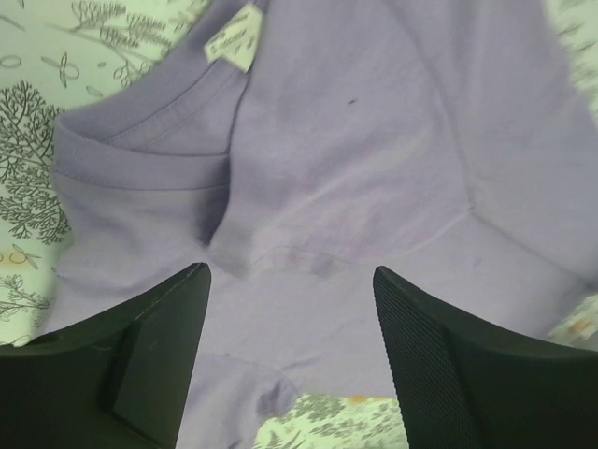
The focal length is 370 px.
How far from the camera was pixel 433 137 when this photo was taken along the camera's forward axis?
24.4cm

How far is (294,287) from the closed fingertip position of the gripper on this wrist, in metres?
0.127

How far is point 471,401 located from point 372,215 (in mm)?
202

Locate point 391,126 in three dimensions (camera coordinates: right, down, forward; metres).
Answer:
(0.061, -0.062, 0.224)

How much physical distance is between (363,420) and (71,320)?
39.4cm

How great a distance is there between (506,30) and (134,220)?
247 mm

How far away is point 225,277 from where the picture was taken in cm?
24.2

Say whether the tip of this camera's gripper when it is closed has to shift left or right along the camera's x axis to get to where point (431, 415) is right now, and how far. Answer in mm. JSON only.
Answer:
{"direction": "right", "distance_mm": 34}

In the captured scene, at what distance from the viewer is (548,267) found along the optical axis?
0.442m

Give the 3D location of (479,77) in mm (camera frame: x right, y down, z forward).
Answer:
(121, -96, 232)

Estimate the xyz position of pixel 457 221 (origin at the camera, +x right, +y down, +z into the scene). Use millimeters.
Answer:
(141, -6, 310)

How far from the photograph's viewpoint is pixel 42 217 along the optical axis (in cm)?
17.5

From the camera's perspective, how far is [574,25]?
0.803 feet

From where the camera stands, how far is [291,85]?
0.610 ft

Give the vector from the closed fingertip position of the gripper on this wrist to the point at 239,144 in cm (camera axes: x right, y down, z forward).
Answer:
(-2.6, -6.2, 4.4)

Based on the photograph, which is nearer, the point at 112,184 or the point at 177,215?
the point at 112,184

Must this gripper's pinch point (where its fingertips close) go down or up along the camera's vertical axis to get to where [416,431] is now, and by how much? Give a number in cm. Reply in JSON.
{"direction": "down", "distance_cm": 3.6}

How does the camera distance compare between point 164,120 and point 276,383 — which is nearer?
point 164,120

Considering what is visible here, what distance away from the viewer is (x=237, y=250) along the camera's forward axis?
220mm

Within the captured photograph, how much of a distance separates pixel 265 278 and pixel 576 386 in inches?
8.58

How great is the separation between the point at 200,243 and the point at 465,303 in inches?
12.45

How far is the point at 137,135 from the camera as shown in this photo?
16.8 centimetres

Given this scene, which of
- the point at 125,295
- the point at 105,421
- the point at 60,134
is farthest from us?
the point at 125,295

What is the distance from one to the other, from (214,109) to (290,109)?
0.040 m

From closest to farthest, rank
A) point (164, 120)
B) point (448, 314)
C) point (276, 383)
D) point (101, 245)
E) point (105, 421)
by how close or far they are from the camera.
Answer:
point (105, 421) → point (448, 314) → point (164, 120) → point (101, 245) → point (276, 383)

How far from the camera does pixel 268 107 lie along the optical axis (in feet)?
0.617

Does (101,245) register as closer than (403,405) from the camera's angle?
No
